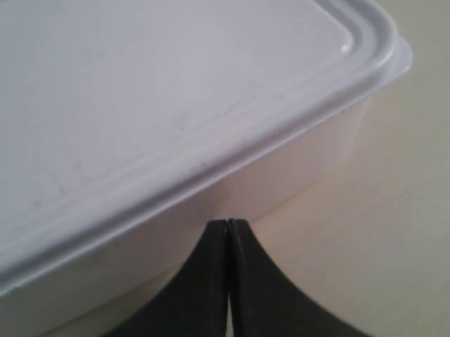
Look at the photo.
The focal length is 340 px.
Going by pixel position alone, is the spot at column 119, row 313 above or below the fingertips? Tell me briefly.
In the camera image, the spot at column 119, row 313 is below the fingertips.
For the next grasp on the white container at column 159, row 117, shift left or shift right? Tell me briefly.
Should be left.
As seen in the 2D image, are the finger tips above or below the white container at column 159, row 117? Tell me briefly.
The finger tips appear below the white container at column 159, row 117 in the 2D image.
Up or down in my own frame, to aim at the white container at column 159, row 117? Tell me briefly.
Go up to aim at the white container at column 159, row 117.
